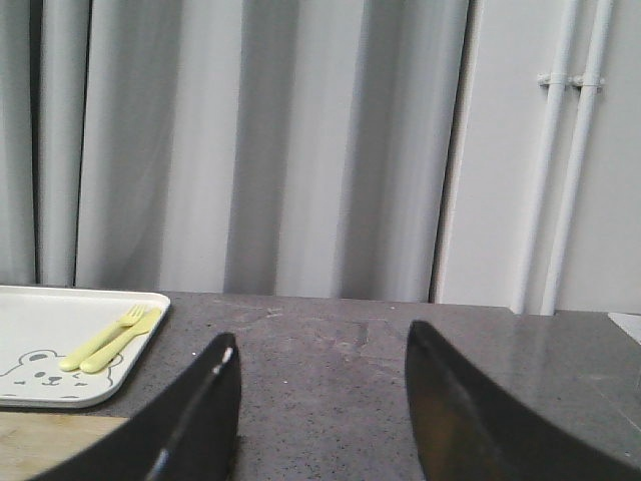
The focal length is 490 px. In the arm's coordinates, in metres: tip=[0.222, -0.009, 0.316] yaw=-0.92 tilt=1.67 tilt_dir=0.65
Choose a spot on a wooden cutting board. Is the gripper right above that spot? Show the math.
Wooden cutting board: at (36, 441)
Going straight down, the gripper lands: below the image
Offset right in the image ≈ -0.214 m
Offset up in the image ≈ 0.223 m
Image right, in the arm's axes = (cos(yaw), sin(yaw)) = (cos(-0.92), sin(-0.92)) = (0.606, -0.796)
Image up, in the arm's axes = (-sin(yaw), cos(yaw)) = (0.796, 0.606)
Move = offset right * image right + offset up * image up = -0.214 * (0.606, -0.796) + 0.223 * (0.796, 0.606) = (0.048, 0.305) m
Target = tip + move = (0.222, -0.009) + (0.048, 0.305) = (0.270, 0.296) m
Distance to move = sqrt(0.048^2 + 0.305^2) = 0.309 m
Lined up (within 0.02 m)? 0.309 >= 0.02, so no
